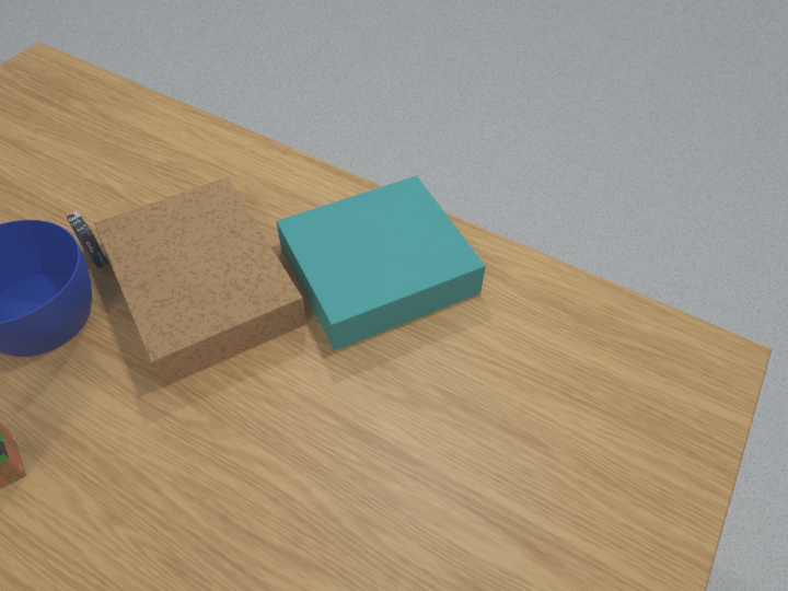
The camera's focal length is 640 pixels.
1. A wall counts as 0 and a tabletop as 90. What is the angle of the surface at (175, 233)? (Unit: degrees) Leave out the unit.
90
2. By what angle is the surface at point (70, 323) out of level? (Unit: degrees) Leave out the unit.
76
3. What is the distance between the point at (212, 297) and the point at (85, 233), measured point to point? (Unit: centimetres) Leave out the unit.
17
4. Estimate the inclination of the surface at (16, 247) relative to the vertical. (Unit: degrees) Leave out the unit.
9
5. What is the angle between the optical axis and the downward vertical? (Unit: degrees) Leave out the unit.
38
